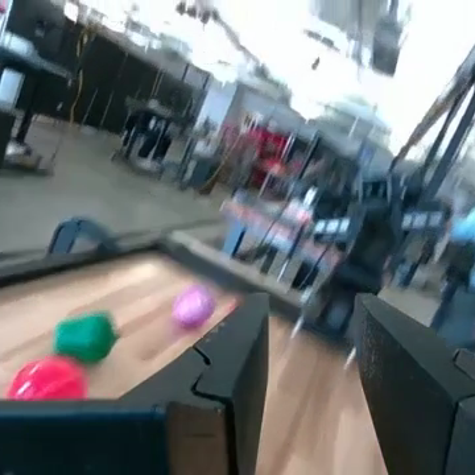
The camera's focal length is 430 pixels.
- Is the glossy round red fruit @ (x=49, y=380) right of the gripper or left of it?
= left
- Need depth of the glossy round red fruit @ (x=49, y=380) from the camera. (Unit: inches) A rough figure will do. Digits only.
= 13
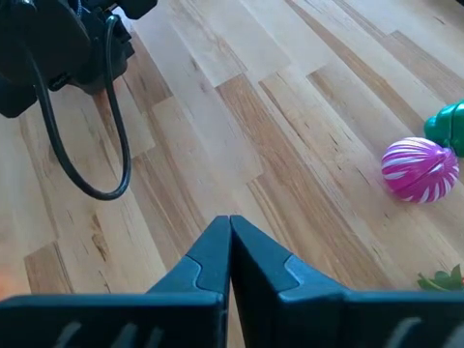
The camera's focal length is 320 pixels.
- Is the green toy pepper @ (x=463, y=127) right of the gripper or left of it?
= right
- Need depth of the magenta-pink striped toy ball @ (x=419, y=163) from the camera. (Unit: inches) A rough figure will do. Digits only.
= 10
